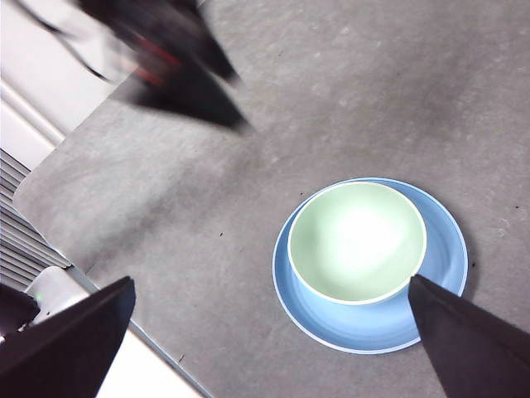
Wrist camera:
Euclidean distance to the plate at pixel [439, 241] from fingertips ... 32.2 cm
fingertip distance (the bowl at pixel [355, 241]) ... 32.0 cm
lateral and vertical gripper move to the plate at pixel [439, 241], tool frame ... right: 17.6 cm and down: 11.3 cm
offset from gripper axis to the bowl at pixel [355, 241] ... right: 9.6 cm and down: 13.0 cm
